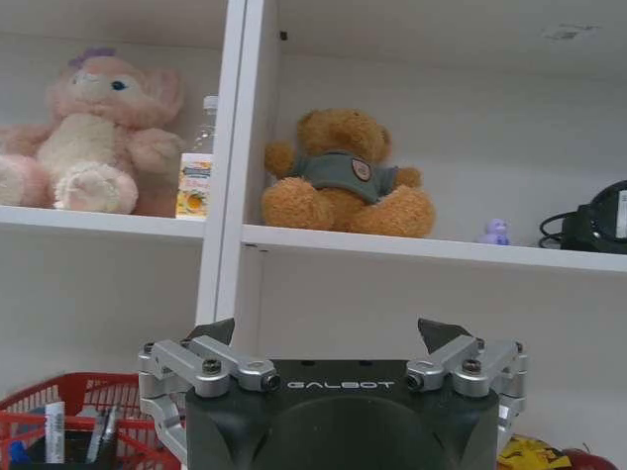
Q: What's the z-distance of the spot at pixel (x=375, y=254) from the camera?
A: 16.5 inches
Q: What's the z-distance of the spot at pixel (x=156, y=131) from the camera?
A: 21.0 inches
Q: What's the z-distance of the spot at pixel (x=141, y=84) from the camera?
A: 22.2 inches
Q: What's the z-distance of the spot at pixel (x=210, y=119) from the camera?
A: 20.4 inches
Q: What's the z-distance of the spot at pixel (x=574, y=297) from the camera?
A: 25.2 inches
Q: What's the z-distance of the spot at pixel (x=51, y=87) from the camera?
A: 22.3 inches
